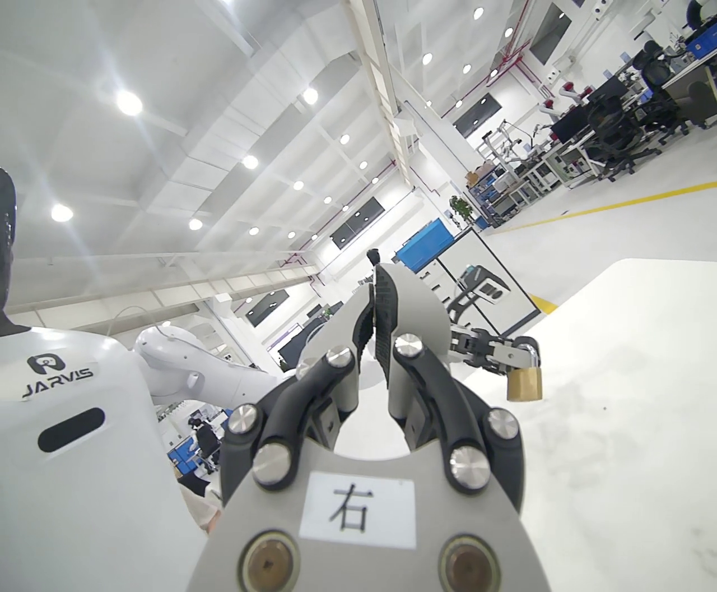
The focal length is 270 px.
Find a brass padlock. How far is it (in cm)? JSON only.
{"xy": [524, 381], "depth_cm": 28.8}
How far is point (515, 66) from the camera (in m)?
5.82
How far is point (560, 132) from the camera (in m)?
3.86
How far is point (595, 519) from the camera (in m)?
0.24
